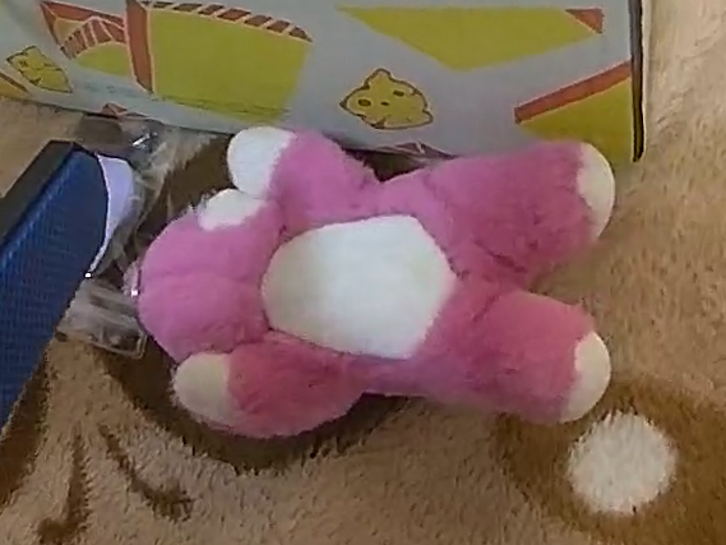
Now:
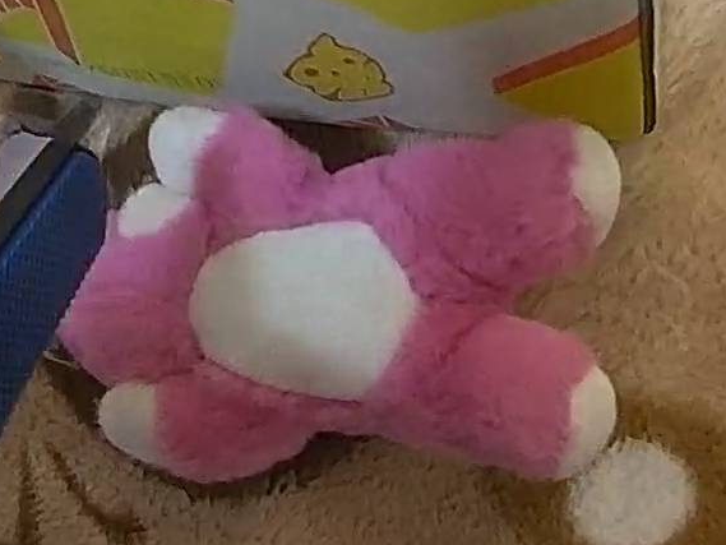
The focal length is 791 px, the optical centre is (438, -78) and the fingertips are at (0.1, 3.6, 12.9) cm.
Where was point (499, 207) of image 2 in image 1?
[522, 201]
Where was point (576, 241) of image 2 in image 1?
[581, 230]
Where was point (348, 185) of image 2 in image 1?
[398, 189]
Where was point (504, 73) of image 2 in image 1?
[524, 104]
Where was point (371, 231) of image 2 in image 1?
[418, 222]
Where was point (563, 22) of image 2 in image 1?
[573, 62]
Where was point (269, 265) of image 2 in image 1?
[334, 249]
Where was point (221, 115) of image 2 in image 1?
[292, 134]
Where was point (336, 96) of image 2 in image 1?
[382, 124]
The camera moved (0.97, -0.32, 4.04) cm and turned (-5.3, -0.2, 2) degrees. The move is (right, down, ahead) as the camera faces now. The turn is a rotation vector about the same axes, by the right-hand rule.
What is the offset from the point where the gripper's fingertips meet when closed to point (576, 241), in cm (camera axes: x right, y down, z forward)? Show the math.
Same point in image 1: (581, 230)
Lens distortion: large, but it mostly cancels out here
With the camera's turn undone = (581, 230) rotated by (5.3, 0.2, -2) degrees = (589, 144)
Parallax in y = 144 - 241 = -97 px
Pixels from centre = 144 - (-78) = 222 px
Depth = (focal length · move down - pixels from centre · move ahead) / parallax = (791 · (-0.32) - 222 · 4.04) / (-97) = (-253.12 - 896.88) / (-97) = -1150 / (-97) = 11.9 cm
Right of the camera ≈ 2.2 cm
Down from the camera ≈ 5.2 cm
Offset = (right, down, depth) - fingertips = (2.2, 5.2, 11.9) - (0.1, 3.6, 12.9) = (2.1, 1.6, -1.0) cm
Is that point where the fingertips would close? maybe
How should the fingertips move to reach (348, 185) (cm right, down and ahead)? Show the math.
Same point in image 1: (398, 189)
Lens distortion: small
With the camera's turn undone = (398, 189) rotated by (5.3, 0.2, -2) degrees = (410, 111)
Parallax in y = 111 - 185 = -74 px
Pixels from centre = 111 - (-78) = 189 px
Depth = (focal length · move down - pixels from centre · move ahead) / parallax = (791 · (-0.32) - 189 · 4.04) / (-74) = (-253.12 - 763.56) / (-74) = -1016.68 / (-74) = 13.7 cm
Right of the camera ≈ -1.6 cm
Down from the camera ≈ 4.8 cm
Offset = (right, down, depth) - fingertips = (-1.6, 4.8, 13.7) - (0.1, 3.6, 12.9) = (-1.7, 1.2, 0.8) cm
Is that point where the fingertips would close? maybe
